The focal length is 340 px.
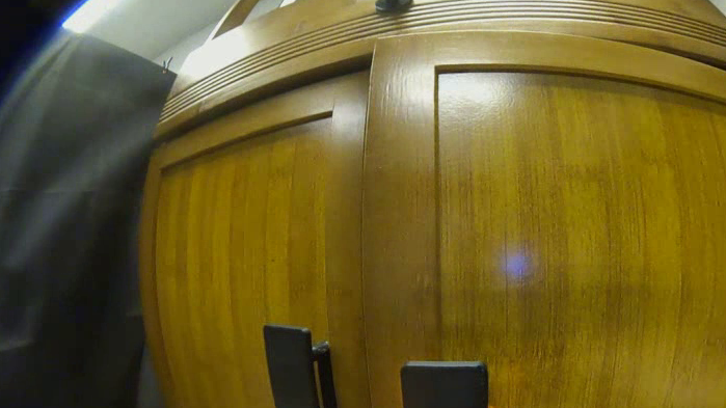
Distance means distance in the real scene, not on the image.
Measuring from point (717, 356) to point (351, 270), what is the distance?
7.72 inches

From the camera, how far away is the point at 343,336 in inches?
5.85

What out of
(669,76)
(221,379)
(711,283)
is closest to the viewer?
(711,283)

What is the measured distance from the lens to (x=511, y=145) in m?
0.132

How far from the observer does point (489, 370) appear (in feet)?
0.384

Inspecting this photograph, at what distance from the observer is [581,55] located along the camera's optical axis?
12.7cm

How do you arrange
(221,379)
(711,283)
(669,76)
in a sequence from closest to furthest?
1. (711,283)
2. (669,76)
3. (221,379)

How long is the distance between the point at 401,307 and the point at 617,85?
0.527 feet

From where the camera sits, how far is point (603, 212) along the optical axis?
0.113 m

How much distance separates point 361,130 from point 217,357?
18.2 cm

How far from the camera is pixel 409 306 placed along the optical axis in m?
0.131

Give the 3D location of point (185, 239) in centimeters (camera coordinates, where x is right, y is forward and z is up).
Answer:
(-12.7, 21.1, -2.0)

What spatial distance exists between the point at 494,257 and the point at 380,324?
5.8 cm

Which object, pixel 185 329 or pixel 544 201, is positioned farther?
pixel 185 329

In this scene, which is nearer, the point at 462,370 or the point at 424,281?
the point at 462,370

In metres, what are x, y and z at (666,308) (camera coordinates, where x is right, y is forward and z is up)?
(0.130, 0.093, -0.045)

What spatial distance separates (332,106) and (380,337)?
13.6cm

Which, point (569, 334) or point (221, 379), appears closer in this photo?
point (569, 334)

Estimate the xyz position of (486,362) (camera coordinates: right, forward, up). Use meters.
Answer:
(0.051, 0.118, -0.076)

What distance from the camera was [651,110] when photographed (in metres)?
0.112

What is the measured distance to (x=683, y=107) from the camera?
0.347 ft

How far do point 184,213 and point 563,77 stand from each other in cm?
24.6

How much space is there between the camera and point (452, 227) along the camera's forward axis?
0.134 m
